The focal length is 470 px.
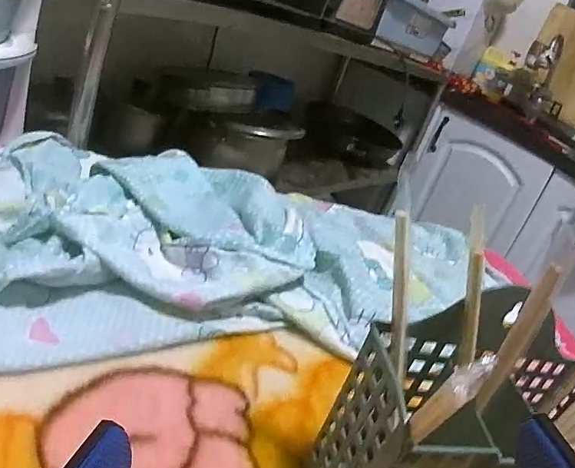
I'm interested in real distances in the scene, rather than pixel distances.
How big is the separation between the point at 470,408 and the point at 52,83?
0.906m

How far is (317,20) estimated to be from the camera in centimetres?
87.9

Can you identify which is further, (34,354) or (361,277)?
(361,277)

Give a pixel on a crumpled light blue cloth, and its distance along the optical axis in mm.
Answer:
(102, 256), 347 mm

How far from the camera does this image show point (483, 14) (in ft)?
5.245

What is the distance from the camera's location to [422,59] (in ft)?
4.443

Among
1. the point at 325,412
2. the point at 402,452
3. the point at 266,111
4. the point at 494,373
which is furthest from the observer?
the point at 266,111

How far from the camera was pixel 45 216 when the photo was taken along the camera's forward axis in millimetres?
364

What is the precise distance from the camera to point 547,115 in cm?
167.2

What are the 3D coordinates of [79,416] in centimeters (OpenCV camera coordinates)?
(-13.2, 10.9, 25.9)

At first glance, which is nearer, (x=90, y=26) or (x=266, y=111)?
(x=90, y=26)

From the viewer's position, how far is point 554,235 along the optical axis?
129.1cm

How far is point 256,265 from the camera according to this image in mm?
394

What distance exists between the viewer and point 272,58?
133.0cm

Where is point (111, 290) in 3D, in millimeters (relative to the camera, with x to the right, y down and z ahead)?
(-142, 42, 361)

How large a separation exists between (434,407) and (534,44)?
1.672 m

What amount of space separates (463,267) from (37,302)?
1.636 ft

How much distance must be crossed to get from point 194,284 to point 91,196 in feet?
0.445
